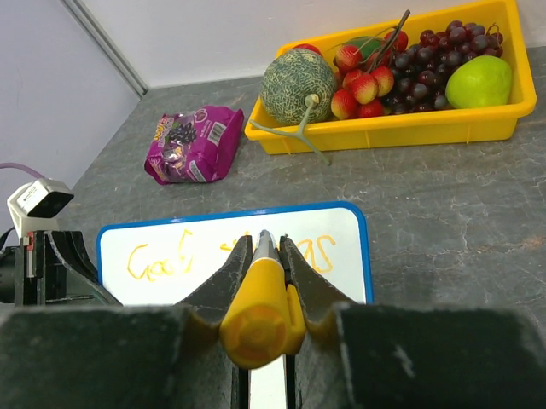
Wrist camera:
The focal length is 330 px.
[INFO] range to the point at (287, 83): 47.4 cm
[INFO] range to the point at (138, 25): 77.3 cm
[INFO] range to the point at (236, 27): 68.2 cm
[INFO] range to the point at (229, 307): 7.6 cm
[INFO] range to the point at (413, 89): 44.7 cm
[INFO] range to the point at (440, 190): 40.8 cm
